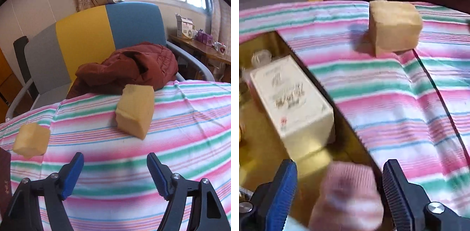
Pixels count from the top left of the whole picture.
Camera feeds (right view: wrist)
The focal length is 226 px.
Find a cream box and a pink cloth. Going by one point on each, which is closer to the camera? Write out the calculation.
Cream box: at (295, 101), depth ≈ 20.3 cm
Pink cloth: at (348, 207), depth ≈ 15.0 cm
Comparison: 15.0 < 20.3
Answer: pink cloth
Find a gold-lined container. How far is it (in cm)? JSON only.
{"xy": [308, 174], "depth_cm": 21.5}
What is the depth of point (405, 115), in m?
0.257
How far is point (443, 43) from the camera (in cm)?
35.4
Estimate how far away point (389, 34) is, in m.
0.292
